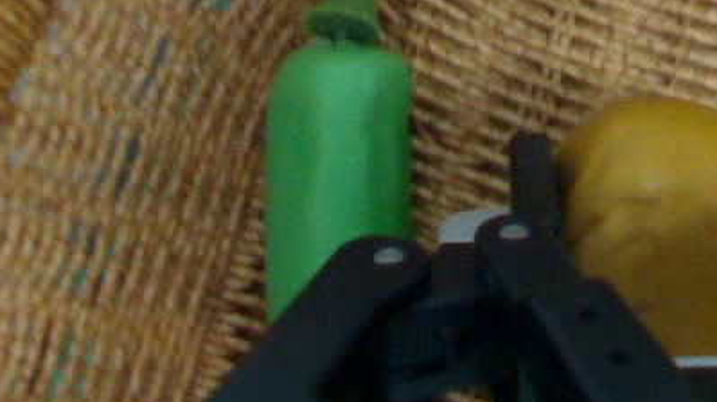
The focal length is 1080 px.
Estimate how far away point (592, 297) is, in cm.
12.2
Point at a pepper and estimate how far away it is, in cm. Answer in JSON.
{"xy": [338, 94], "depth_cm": 20.9}
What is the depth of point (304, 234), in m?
0.208
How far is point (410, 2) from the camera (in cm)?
24.4
